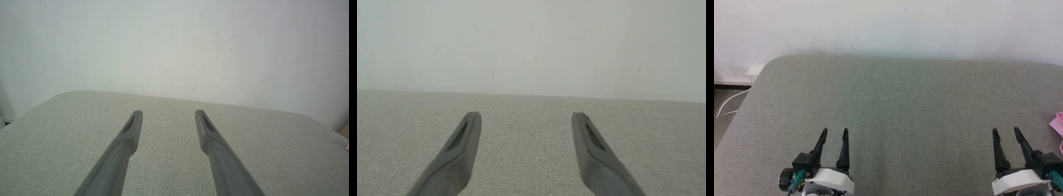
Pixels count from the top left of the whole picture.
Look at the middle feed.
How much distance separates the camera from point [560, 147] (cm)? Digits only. 33.5
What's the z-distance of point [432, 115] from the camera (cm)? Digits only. 42.4
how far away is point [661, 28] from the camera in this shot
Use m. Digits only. 0.551
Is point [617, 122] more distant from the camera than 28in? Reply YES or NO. NO.
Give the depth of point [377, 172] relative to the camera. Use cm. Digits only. 29.6
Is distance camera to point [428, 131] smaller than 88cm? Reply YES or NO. YES.
